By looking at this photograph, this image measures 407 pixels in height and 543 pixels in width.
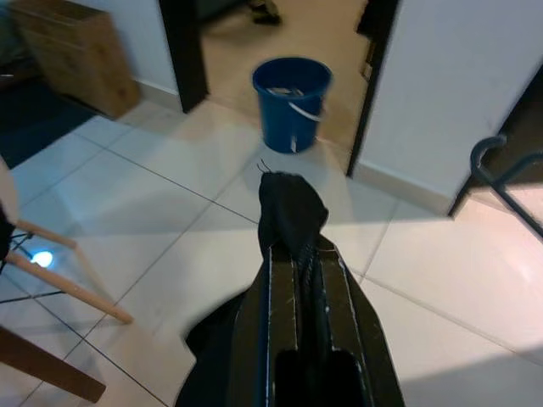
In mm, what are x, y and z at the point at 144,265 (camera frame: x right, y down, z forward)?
(-355, 184, 1007)

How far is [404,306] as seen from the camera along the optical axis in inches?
36.69

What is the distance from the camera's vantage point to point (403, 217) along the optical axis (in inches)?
44.42

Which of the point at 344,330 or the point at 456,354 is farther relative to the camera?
the point at 456,354

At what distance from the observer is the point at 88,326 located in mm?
905

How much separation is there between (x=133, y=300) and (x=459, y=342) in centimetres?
87.2

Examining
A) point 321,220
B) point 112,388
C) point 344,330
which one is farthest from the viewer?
point 112,388

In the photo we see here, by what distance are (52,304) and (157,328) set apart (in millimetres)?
308

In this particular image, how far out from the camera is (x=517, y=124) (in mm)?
869

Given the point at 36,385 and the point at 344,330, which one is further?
the point at 36,385

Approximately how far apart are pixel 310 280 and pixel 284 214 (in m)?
0.021

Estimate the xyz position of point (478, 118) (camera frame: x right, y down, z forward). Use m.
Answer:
(0.564, -0.224, 0.895)

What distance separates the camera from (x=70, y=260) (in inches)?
40.37

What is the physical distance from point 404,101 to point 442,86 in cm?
10.2

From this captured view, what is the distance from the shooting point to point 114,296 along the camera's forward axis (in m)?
0.952

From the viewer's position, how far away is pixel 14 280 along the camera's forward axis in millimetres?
997

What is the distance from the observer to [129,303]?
939 millimetres

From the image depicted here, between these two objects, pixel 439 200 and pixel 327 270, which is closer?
pixel 327 270

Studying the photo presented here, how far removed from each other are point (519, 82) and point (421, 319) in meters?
0.642

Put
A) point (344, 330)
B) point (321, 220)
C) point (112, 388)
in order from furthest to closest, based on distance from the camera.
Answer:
1. point (112, 388)
2. point (321, 220)
3. point (344, 330)

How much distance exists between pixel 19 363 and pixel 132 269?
1.376 ft

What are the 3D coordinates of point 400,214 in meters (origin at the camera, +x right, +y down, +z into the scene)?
(0.449, 0.037, 1.139)

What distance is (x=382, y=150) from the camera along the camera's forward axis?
108.7 cm
